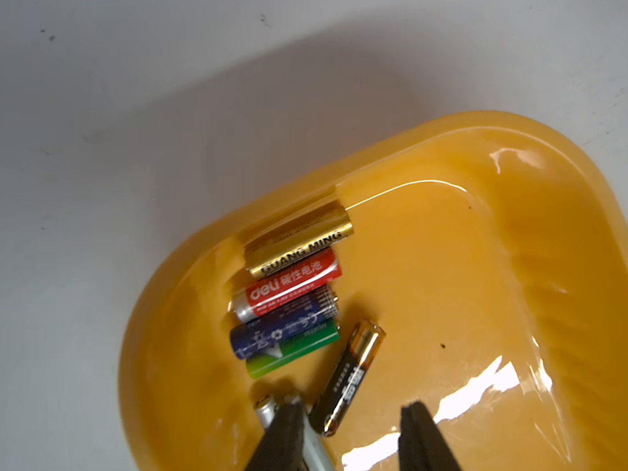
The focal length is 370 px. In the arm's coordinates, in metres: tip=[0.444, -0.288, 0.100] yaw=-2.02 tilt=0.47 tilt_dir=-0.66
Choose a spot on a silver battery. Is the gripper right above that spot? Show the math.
Silver battery: at (320, 461)
Going straight down, the gripper lands at: (338, 325)
Offset right in the picture ≈ -0.008 m
Offset up in the picture ≈ -0.059 m
Picture right, in the arm's axes = (cos(yaw), sin(yaw)) = (cos(-2.02), sin(-2.02)) = (-0.434, -0.901)
Picture up, in the arm's axes = (-sin(yaw), cos(yaw)) = (0.901, -0.434)
Move = offset right × picture right + offset up × picture up = -0.008 × (-0.434, -0.901) + (-0.059) × (0.901, -0.434) = (-0.050, 0.033) m
Target = tip + move = (0.444, -0.288) + (-0.050, 0.033) = (0.394, -0.255) m
Distance to move = √((-0.050)² + 0.033²) = 0.060 m
Lined up (within 0.02 m)? 0.060 ≥ 0.02, so no
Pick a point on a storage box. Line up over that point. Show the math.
Storage box: at (548, 340)
Going straight down, the gripper lands at: (338, 325)
Offset right in the picture ≈ 0.102 m
Offset up in the picture ≈ -0.012 m
Picture right, in the arm's axes = (cos(yaw), sin(yaw)) = (cos(-2.02), sin(-2.02)) = (-0.434, -0.901)
Picture up, in the arm's axes = (-sin(yaw), cos(yaw)) = (0.901, -0.434)
Move = offset right × picture right + offset up × picture up = 0.102 × (-0.434, -0.901) + (-0.012) × (0.901, -0.434) = (-0.055, -0.087) m
Target = tip + move = (0.444, -0.288) + (-0.055, -0.087) = (0.389, -0.375) m
Distance to move = √((-0.055)² + (-0.087)²) = 0.103 m
Already lined up (within 0.02 m)? 0.103 ≥ 0.02, so no
